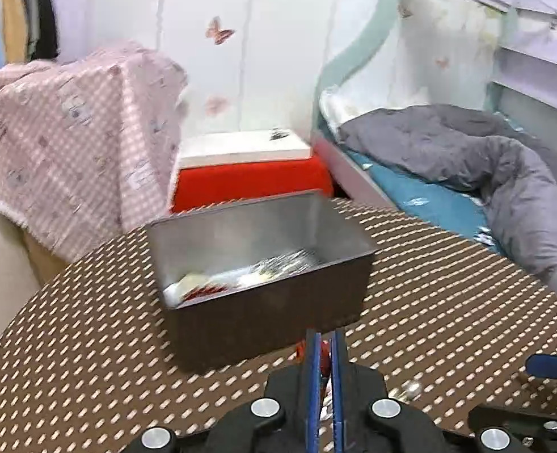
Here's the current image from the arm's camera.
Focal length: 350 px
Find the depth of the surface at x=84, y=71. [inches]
Estimated at 28.5 inches.
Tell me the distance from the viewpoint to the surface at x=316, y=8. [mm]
1390 millimetres or so.
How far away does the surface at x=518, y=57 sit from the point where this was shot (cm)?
The camera is 150.0 centimetres from the surface at x=518, y=57.
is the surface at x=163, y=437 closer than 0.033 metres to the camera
no
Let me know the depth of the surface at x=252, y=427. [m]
Maybe 0.069 metres.
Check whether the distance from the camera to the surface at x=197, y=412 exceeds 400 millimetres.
no
